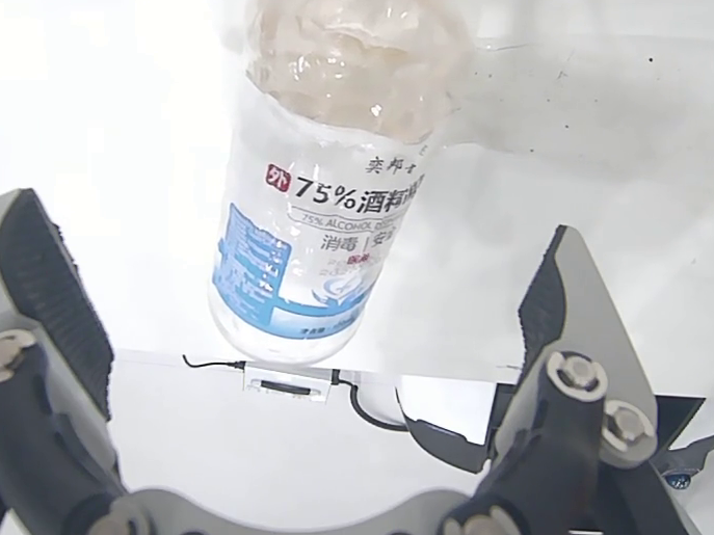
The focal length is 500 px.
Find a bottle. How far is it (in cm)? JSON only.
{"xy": [359, 44], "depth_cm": 12.0}
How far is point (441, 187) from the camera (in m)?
0.209
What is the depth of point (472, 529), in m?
0.060
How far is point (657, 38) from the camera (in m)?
0.157
